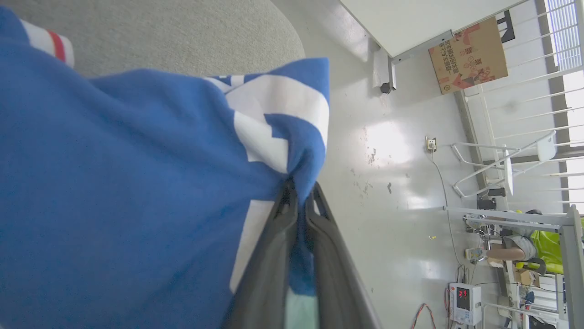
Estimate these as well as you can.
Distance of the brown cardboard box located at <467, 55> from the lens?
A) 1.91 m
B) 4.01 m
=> A
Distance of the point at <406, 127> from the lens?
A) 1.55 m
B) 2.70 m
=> A
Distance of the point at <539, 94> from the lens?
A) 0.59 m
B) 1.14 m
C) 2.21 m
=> C
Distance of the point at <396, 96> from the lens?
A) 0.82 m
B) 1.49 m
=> B
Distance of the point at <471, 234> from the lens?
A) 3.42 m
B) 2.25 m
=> B
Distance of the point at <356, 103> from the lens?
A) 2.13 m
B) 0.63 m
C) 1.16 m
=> C
